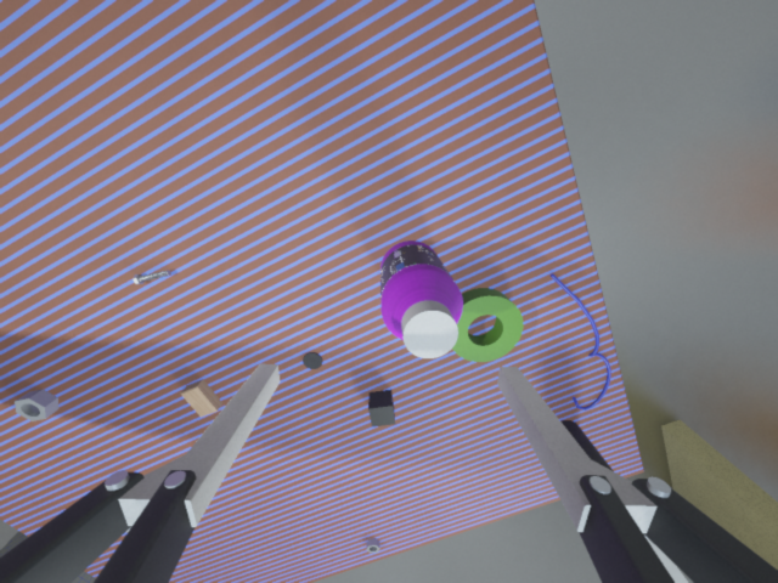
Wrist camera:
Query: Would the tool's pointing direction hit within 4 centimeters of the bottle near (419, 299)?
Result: yes
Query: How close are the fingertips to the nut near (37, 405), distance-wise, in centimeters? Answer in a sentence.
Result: Right now, the nut near (37, 405) is 37.8 centimeters from the gripper tips.
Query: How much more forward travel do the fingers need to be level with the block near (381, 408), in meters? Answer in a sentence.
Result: Depth-wise, along the approach, the block near (381, 408) lies in front of the fingers by 0.127 meters.
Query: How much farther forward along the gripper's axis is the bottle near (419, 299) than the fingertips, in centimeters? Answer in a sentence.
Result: Only counting the approach direction, the bottle near (419, 299) is forward of the fingertip plane by 4.7 centimeters.
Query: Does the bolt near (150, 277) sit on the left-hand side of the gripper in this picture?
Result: yes
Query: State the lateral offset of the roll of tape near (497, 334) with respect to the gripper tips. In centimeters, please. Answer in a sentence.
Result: In the left-right direction, the roll of tape near (497, 334) is displaced from the claw by 9.9 centimeters to the right.
